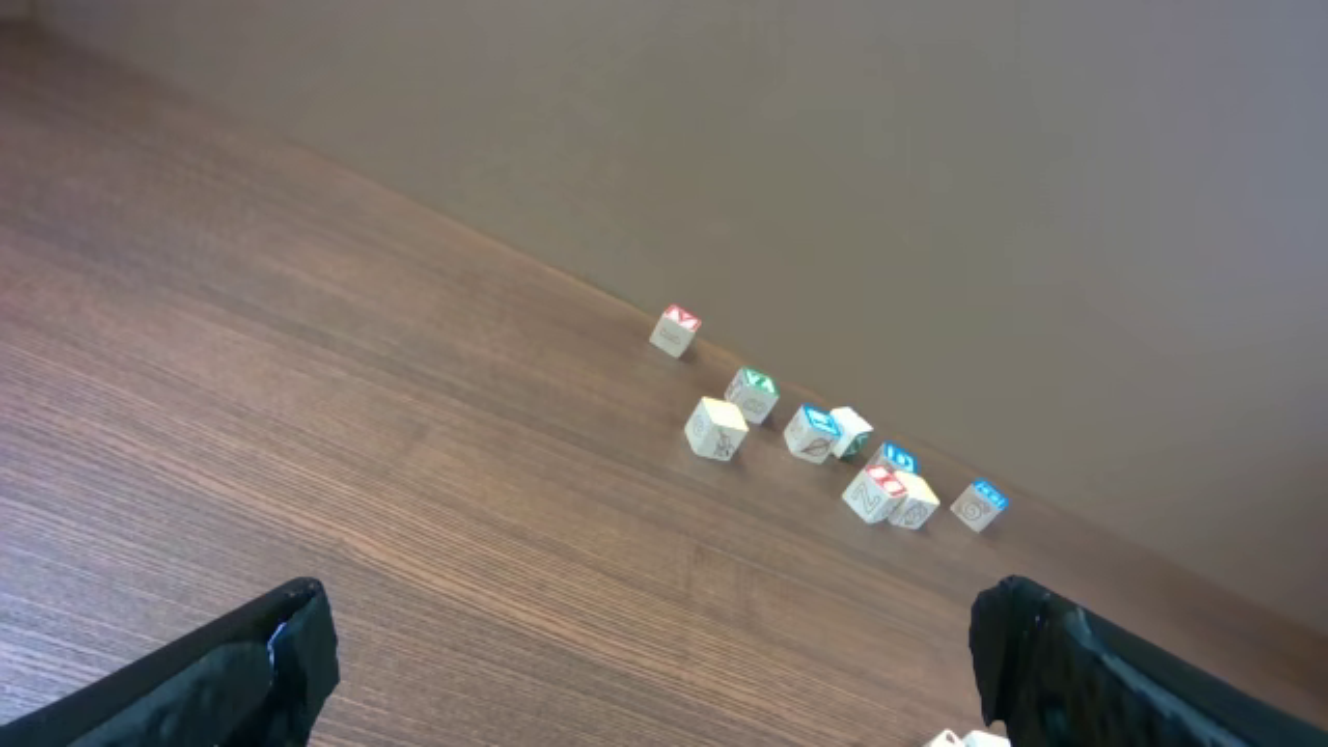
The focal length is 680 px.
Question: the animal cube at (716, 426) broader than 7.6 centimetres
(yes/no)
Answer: No.

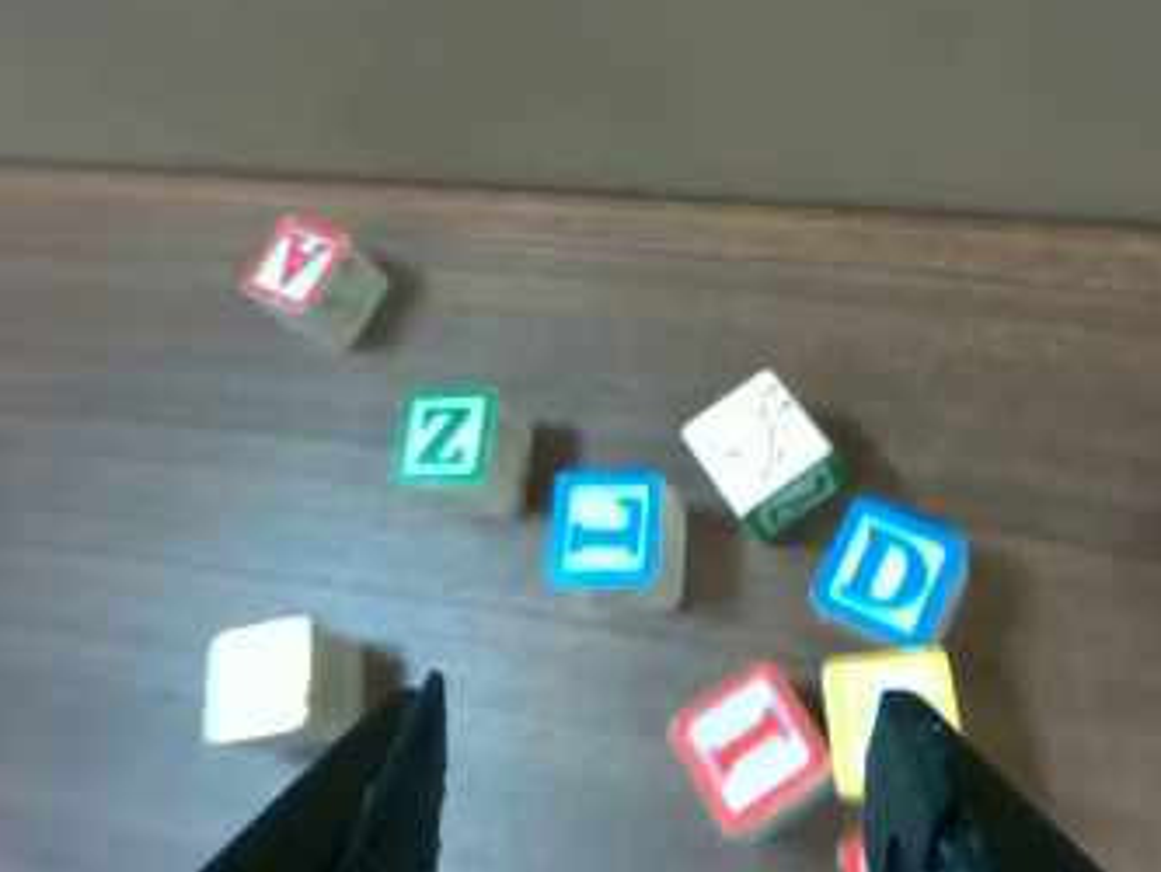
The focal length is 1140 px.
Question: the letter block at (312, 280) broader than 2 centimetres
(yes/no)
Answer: Yes.

